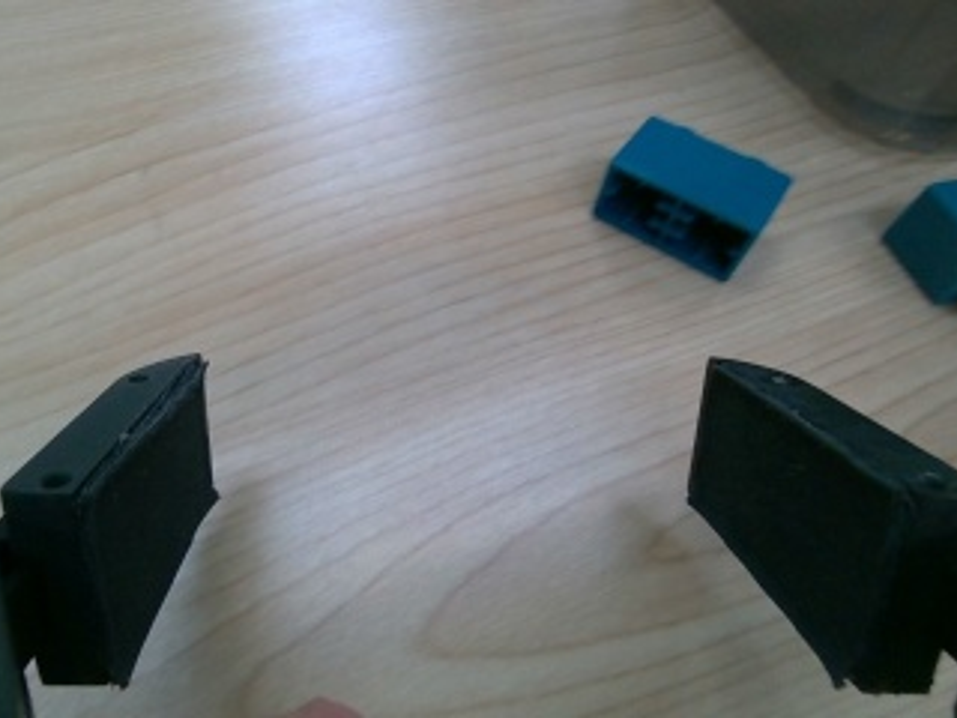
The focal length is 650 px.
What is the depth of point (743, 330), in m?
0.13
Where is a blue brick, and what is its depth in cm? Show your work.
Pixel: (692, 195)
Edge pixels: (617, 157), (761, 231)
Span in pixels = sqrt((761 - 617)^2 + (231 - 157)^2) = 162 px
Physical span ≈ 3.0 cm
Depth = focal length * physical span / span in pixels = 650 * 3.0 / 162 = 12.0 cm
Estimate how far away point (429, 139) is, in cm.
15.6
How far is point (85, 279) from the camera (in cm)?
13.4
